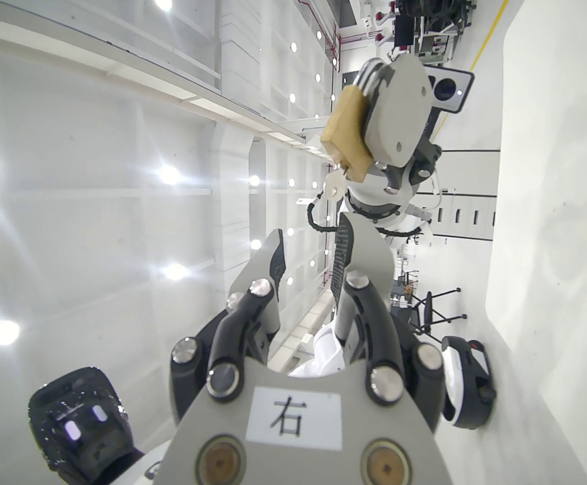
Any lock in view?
Yes.

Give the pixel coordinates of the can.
I can't see the can here.

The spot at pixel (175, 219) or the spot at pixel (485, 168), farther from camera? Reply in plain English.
Of the spot at pixel (175, 219) and the spot at pixel (485, 168), the more remote from the camera is the spot at pixel (175, 219).

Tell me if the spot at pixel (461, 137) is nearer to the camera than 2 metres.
No.

